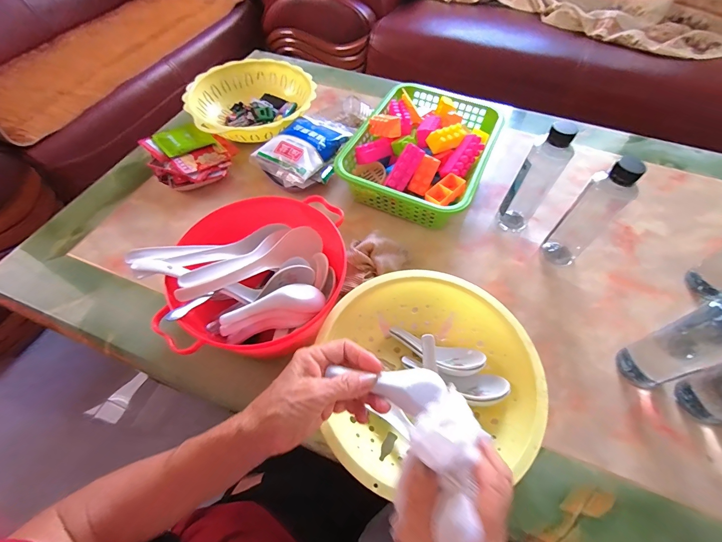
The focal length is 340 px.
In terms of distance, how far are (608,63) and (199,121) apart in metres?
1.157

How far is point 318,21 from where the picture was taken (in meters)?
1.243

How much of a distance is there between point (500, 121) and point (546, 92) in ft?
2.013

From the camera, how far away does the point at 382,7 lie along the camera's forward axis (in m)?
1.158

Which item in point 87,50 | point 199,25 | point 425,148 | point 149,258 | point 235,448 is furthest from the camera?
point 199,25

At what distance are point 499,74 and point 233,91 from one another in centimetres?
84.1

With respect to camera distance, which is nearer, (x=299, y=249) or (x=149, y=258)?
(x=149, y=258)

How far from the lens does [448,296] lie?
0.448 meters

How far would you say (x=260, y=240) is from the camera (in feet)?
1.538

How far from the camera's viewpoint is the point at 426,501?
8.56 inches

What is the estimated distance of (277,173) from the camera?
1.892ft

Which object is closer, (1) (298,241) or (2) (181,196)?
(1) (298,241)

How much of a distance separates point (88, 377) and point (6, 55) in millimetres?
1107

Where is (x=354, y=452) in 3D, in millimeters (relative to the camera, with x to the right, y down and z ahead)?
(-7, 191, 354)

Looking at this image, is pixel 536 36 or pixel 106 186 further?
pixel 536 36

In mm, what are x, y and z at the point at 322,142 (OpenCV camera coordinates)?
(-68, -226, 595)

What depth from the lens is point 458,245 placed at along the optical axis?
0.541 metres

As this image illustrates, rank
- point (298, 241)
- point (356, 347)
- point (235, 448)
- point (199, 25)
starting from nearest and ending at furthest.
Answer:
point (235, 448), point (356, 347), point (298, 241), point (199, 25)

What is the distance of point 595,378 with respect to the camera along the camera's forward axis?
432 mm

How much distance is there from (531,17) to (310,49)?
79.6cm

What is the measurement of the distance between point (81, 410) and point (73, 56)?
1.027 m

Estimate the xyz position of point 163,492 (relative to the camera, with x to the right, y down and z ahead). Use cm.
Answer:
(-16.2, 18.2, 27.6)

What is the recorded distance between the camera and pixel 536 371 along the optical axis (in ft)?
1.224
